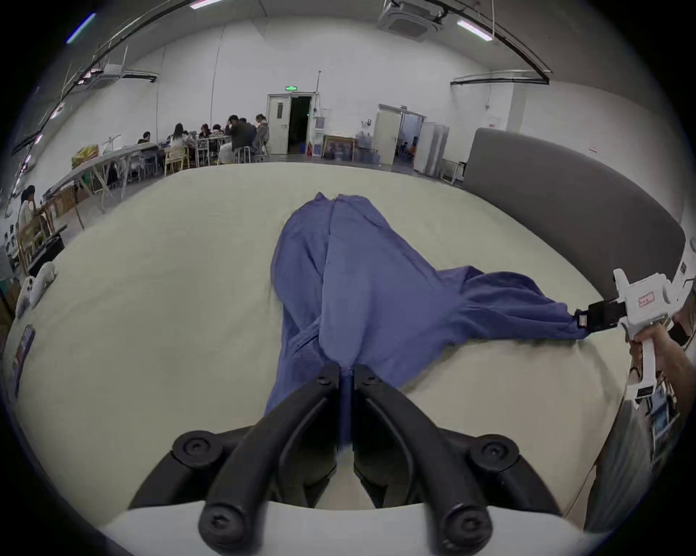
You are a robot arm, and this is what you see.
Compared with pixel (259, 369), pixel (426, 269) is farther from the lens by 11.2 cm.
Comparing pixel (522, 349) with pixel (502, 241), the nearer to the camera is pixel (522, 349).
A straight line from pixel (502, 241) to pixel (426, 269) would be 44.8 cm long.
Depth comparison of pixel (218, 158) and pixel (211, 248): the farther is pixel (218, 158).
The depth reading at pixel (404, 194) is 69.8 cm.
